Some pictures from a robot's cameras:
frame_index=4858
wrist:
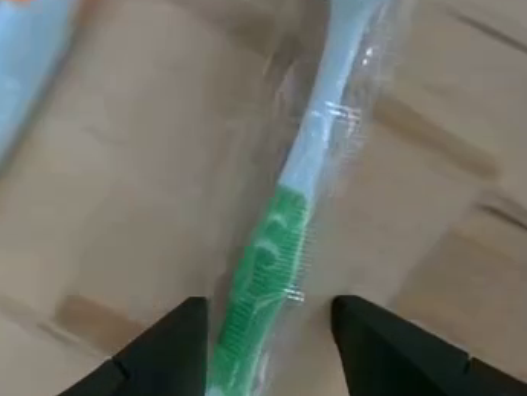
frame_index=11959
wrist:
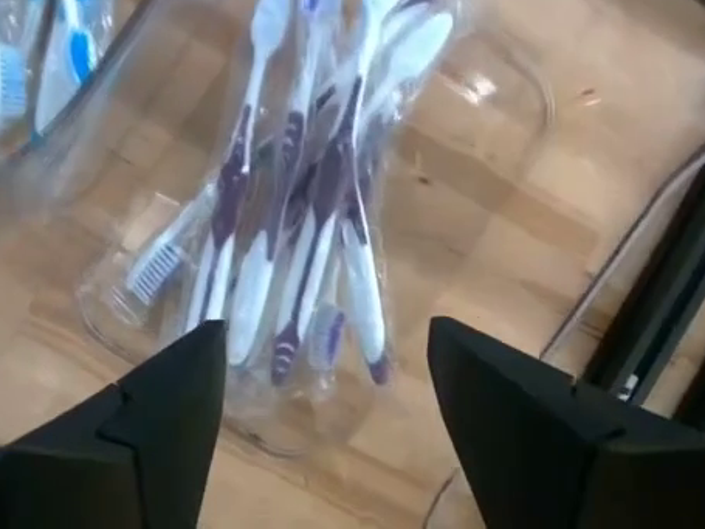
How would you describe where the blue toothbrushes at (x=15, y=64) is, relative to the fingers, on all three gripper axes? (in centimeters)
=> 11.6 centimetres to the left; 5.5 centimetres up; 10.9 centimetres forward
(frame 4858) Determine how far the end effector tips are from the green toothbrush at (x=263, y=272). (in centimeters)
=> About 2.5 centimetres
